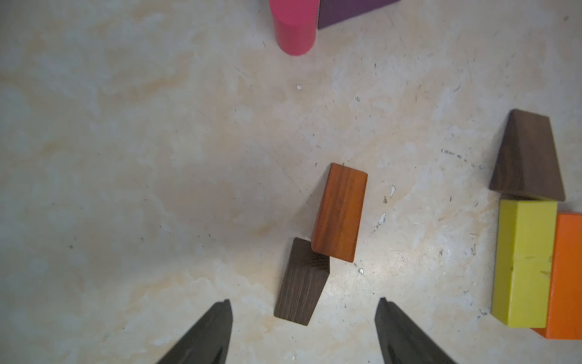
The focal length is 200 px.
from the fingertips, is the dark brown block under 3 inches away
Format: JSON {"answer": true}
